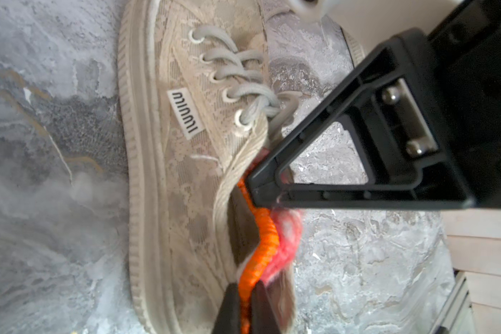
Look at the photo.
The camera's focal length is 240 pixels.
(1) Camera view: the beige sneaker left or right of the gripper?
Solution: left
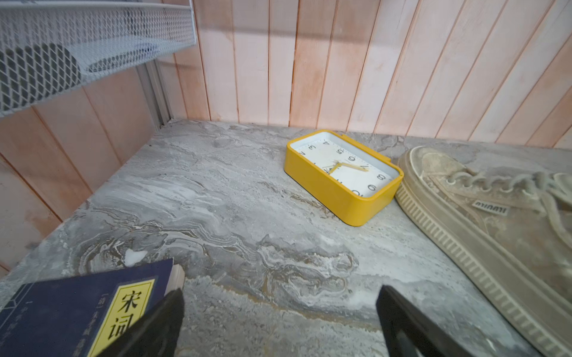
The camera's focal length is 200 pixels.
(2) Camera view: the beige shoe left or right of the gripper?
Solution: right
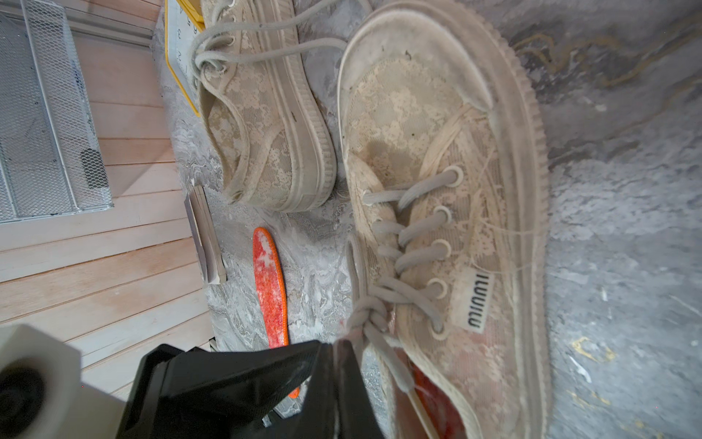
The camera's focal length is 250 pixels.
(3) Camera view: the shoe at column 442, row 128 left or right of the gripper?
Solution: right
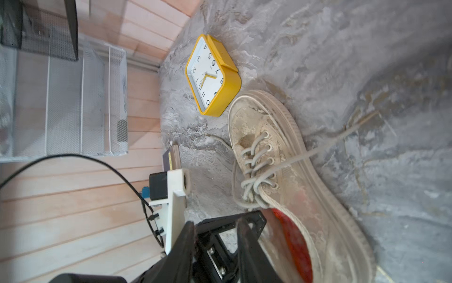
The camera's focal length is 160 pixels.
(4) Camera view: the shoelace at column 255, row 201 left or right of the gripper?
Solution: right
